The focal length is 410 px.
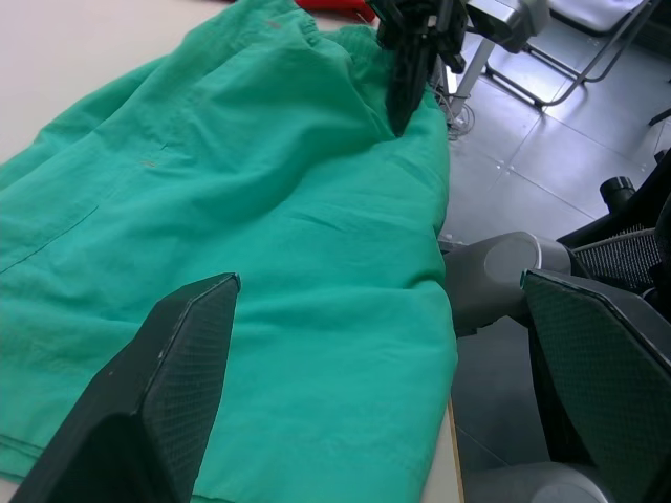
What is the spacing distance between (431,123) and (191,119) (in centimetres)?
17.7

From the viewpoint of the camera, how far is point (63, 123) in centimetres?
25.6

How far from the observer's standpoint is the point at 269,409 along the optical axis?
18.4cm

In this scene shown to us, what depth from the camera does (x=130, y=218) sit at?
0.22m

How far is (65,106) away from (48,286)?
14.0 centimetres

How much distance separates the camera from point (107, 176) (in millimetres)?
242

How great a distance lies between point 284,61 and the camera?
28.6 centimetres

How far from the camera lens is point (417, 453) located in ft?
0.58

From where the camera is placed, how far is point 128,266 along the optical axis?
20.8 cm

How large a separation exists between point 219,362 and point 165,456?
2.8 centimetres

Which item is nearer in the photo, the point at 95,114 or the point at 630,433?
the point at 630,433

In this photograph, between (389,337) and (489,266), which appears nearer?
(389,337)

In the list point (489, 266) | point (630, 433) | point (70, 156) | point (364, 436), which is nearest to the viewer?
point (630, 433)

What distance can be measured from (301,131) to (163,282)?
5.36 inches

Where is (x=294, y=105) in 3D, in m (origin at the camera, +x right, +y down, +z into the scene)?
(-0.028, -0.101, 0.289)

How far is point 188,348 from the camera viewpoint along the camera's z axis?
71 millimetres

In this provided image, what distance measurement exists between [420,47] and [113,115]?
0.764ft

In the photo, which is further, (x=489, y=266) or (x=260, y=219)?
(x=489, y=266)

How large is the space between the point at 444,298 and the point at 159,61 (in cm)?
25.1

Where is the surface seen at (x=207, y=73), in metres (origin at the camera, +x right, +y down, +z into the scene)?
(-0.087, -0.121, 0.283)

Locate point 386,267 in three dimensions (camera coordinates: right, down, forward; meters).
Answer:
(0.030, 0.010, 0.234)

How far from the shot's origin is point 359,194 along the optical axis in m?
0.26

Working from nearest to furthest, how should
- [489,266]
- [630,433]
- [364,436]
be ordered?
[630,433] < [364,436] < [489,266]
